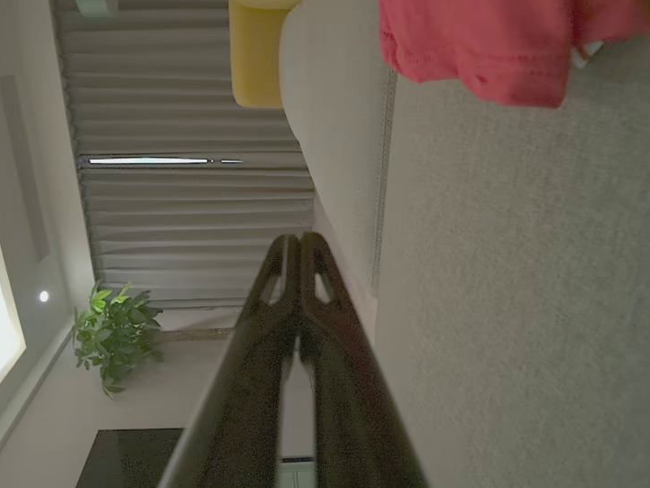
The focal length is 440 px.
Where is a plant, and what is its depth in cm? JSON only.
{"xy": [115, 326], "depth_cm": 348.2}
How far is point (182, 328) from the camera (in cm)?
385.8
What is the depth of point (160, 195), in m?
3.922
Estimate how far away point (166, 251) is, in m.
4.123
